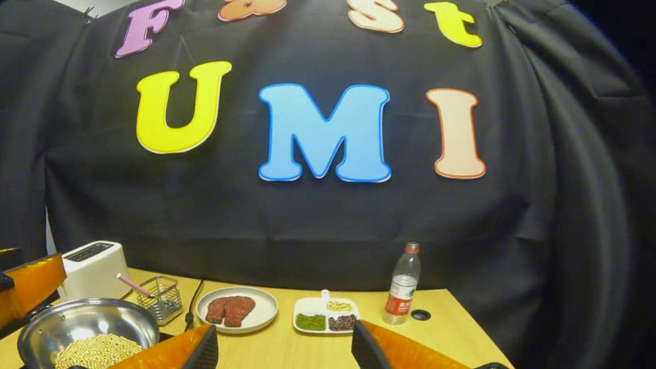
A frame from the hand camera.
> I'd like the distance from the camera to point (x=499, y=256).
About 70.4 cm.
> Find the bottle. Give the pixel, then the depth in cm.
(x=402, y=284), 53.5 cm
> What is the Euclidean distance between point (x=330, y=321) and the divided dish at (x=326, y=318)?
About 1.5 cm.
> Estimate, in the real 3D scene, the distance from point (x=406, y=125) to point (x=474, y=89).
About 30.7 cm.
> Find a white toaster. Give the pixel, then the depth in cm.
(x=93, y=266), 40.7 cm
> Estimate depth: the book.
Book not found.
